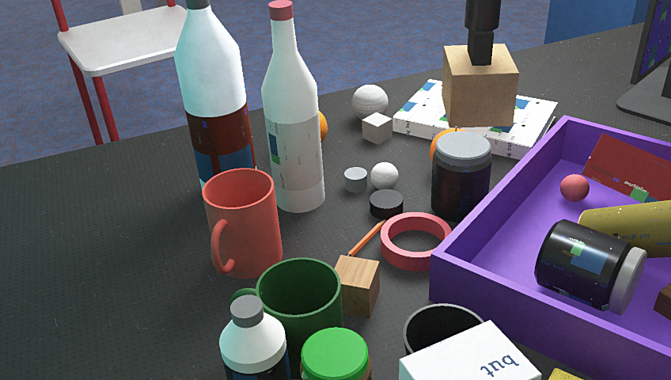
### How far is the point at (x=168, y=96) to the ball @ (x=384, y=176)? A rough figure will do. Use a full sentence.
The direct distance between the point at (x=168, y=96) and the ball @ (x=384, y=176) works out to 199 centimetres.

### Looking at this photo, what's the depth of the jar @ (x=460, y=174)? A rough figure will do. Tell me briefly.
Measured from the camera, the jar @ (x=460, y=174) is 84 centimetres away.

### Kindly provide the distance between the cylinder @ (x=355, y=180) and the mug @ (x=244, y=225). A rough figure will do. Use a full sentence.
As the crow flies, the cylinder @ (x=355, y=180) to the mug @ (x=244, y=225) is 24 centimetres.

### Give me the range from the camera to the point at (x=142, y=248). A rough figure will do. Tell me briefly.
The scene depth at the point at (x=142, y=248) is 88 centimetres.

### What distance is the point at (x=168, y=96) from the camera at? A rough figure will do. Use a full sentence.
The range from the camera to the point at (x=168, y=96) is 272 centimetres.

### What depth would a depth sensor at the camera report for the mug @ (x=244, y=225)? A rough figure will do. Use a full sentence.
From where the picture was taken, the mug @ (x=244, y=225) is about 77 centimetres away.

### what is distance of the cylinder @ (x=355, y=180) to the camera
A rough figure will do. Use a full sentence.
Relative to the camera, the cylinder @ (x=355, y=180) sits at a depth of 95 centimetres.

